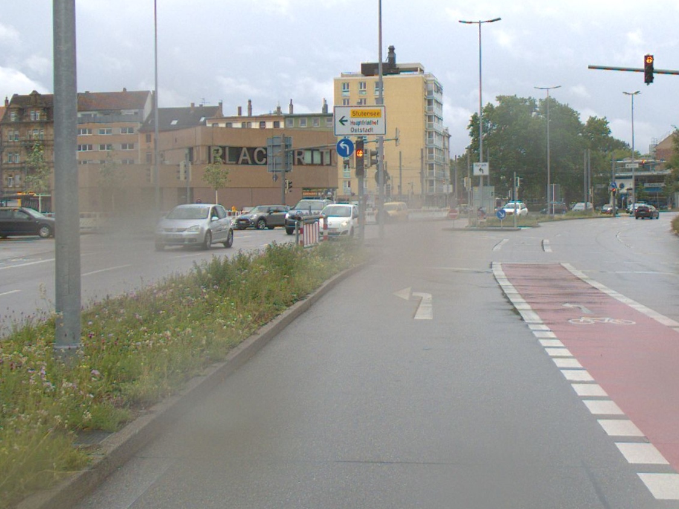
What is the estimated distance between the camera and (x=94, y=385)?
7.15m

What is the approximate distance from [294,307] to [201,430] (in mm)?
6619

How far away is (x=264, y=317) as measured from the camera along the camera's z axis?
39.2 feet

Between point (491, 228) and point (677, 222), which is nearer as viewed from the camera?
point (677, 222)

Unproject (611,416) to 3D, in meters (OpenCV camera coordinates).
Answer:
(2.00, 1.14, 7.13)

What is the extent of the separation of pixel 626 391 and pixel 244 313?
4946 mm

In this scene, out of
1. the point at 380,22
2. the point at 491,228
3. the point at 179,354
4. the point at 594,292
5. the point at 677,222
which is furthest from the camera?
the point at 491,228

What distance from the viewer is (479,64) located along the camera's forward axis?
58.7m

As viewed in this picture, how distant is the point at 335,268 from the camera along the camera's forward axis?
20.2 m

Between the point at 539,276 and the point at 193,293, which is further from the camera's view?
the point at 539,276

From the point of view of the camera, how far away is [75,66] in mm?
8095

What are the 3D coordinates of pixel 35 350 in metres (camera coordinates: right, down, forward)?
(-2.59, 0.78, 8.52)

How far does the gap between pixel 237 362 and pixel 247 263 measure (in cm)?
828

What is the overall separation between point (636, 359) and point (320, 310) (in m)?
5.31

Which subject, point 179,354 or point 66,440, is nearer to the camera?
point 66,440

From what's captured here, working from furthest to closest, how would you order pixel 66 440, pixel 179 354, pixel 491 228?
pixel 491 228, pixel 179 354, pixel 66 440

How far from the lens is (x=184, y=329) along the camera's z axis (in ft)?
33.9

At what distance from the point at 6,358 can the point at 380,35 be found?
107 ft

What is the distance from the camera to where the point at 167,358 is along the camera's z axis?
8.14 meters

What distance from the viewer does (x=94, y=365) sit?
7.33 meters

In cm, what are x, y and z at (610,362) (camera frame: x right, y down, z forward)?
(269, 102, 961)

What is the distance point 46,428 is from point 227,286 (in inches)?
279

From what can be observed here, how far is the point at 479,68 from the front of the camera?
194 feet
